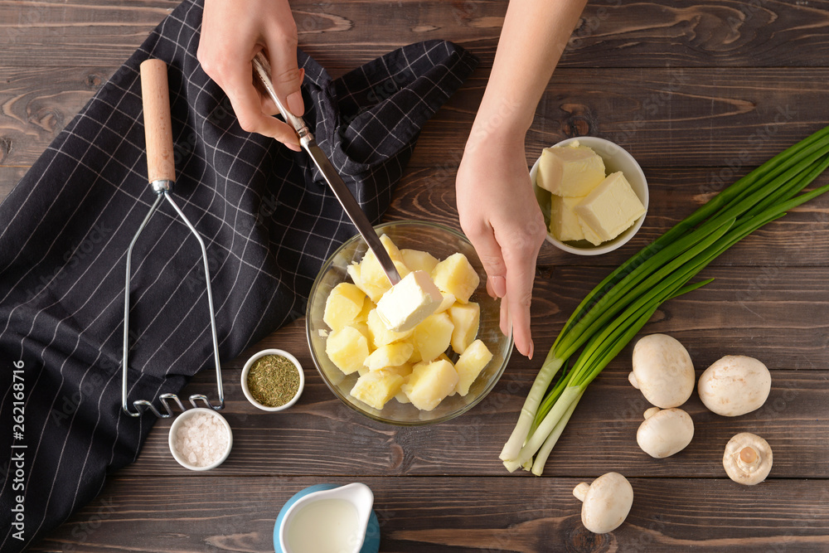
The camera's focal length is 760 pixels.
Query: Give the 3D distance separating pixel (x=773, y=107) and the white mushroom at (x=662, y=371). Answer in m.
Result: 0.241
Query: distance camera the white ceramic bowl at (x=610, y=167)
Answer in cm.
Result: 58.5
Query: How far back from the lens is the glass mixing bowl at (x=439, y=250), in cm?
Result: 59.2
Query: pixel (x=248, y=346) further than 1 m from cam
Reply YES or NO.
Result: NO.
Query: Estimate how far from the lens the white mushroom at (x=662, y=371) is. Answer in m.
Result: 0.567
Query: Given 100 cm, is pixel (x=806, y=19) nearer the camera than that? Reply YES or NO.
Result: YES.
